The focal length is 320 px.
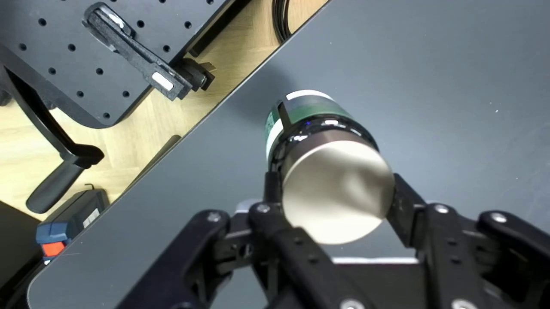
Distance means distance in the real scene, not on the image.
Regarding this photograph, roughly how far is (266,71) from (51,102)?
216 mm

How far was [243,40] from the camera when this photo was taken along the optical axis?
1.03 meters

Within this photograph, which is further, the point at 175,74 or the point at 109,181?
the point at 109,181

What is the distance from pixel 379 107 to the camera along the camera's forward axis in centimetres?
34.5

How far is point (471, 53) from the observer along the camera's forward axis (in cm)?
33.5

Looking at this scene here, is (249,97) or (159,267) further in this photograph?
(249,97)

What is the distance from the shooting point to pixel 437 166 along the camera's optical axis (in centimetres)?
37.4

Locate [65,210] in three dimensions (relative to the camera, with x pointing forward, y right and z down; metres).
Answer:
(0.967, -0.647, 0.168)

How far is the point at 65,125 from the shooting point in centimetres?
107.4

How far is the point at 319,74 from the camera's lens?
0.33 m

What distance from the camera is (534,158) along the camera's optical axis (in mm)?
382

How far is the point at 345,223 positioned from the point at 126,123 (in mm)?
1104

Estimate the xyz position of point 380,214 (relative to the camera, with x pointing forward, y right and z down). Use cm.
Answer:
(15.1, 5.0, 2.8)

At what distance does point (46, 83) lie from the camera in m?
0.30

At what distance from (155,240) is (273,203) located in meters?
0.29

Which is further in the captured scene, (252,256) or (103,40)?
(103,40)

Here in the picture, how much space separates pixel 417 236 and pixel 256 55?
39.45 inches
